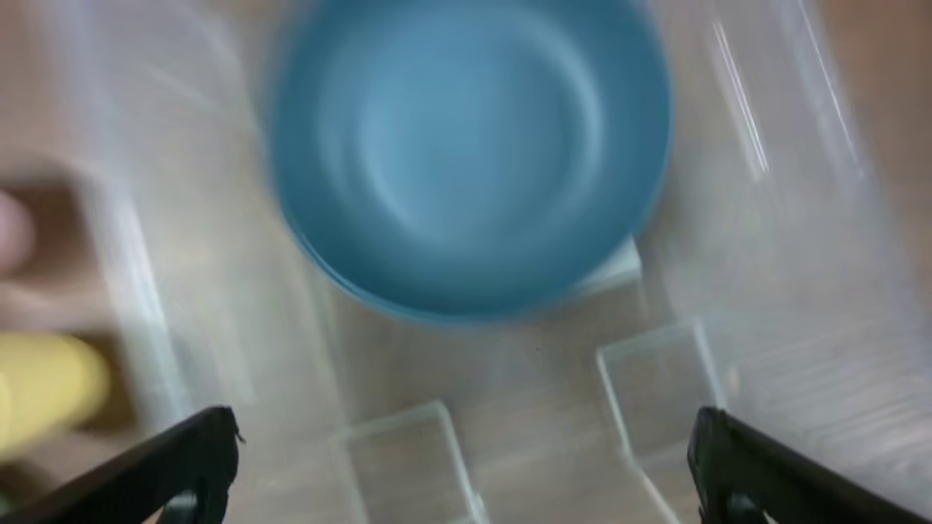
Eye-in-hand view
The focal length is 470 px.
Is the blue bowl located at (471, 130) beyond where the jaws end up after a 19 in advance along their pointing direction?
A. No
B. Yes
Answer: A
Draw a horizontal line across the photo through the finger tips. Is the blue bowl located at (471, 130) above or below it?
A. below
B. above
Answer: B
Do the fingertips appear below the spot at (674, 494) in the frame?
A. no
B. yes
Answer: A
